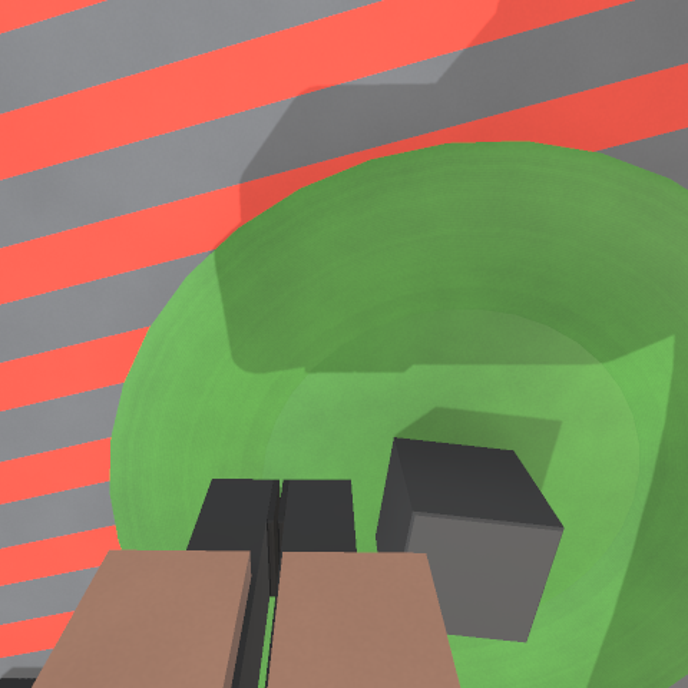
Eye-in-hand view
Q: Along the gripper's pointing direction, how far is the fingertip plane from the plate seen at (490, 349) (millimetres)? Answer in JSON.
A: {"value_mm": 64}
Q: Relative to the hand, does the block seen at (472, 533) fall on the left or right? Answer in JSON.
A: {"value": "right"}
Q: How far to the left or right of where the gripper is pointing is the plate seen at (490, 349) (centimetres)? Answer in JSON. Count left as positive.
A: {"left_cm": -6.4}
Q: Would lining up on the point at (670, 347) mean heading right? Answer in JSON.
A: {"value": true}
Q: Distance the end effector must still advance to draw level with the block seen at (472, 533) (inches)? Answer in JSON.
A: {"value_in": 0.8}
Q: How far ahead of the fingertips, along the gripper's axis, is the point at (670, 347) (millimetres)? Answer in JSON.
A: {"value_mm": 58}
